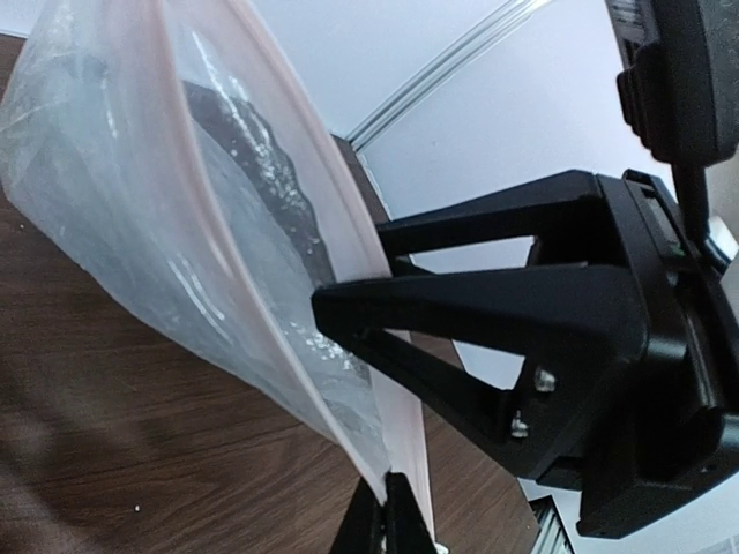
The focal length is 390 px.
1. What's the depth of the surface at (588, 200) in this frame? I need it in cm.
9.4 cm.
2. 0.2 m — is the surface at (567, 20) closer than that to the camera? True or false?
False.
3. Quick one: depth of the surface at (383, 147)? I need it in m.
0.680 m.
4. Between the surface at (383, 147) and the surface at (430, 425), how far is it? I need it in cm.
49.5 cm.
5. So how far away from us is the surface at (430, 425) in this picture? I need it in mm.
406 mm.
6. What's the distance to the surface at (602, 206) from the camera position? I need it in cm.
9.5 cm.
